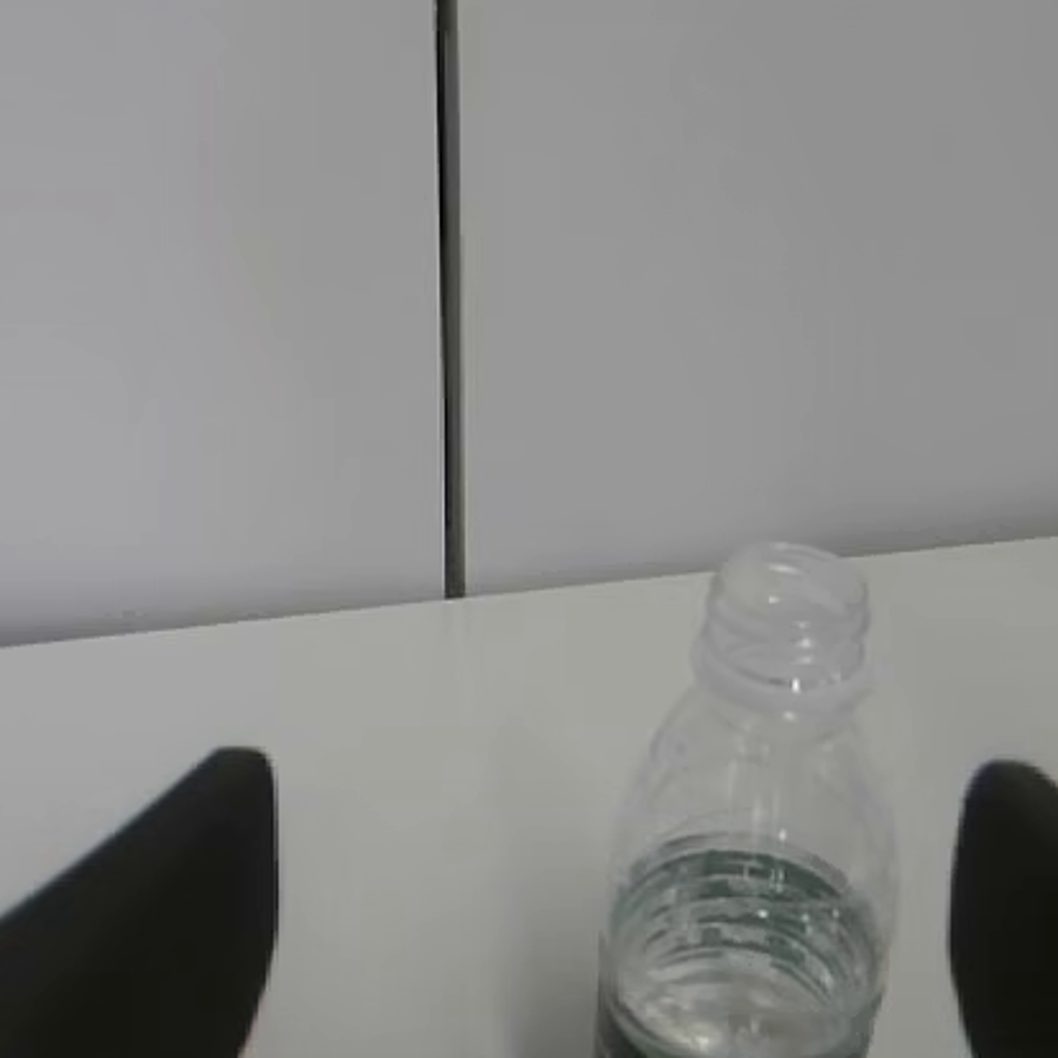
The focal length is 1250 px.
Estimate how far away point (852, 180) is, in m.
0.502
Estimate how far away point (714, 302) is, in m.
0.508
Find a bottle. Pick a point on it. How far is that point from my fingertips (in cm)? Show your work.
Where the fingertips would meet: pixel (630, 809), depth ≈ 12.0 cm
Bottle: pixel (744, 944), depth ≈ 23.2 cm
Forward = object depth - fingertip depth = 23.2 - 12.0 = 11.2 cm
Right of the fingertips ≈ 2.3 cm
Down from the fingertips ≈ 5.4 cm
Distance = √(forward² + right² + down²) = √(11.2² + 2.3² + 5.4²) = 12.6 cm
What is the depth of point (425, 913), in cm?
36.6
